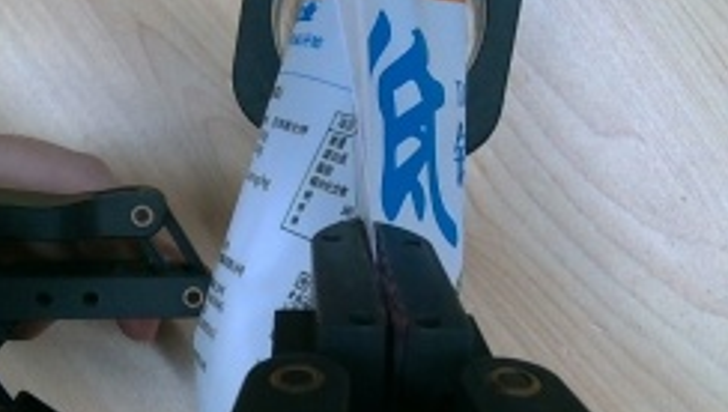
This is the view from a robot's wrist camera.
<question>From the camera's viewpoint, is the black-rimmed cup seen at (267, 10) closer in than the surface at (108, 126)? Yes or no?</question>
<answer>yes</answer>
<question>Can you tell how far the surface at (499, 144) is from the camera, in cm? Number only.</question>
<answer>26.0</answer>
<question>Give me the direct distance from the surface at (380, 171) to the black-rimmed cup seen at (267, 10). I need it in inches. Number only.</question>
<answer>2.7</answer>
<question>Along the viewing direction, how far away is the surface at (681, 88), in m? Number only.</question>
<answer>0.261</answer>
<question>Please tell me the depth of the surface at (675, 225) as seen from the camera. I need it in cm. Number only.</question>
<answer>26.1</answer>
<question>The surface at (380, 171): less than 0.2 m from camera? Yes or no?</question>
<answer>yes</answer>
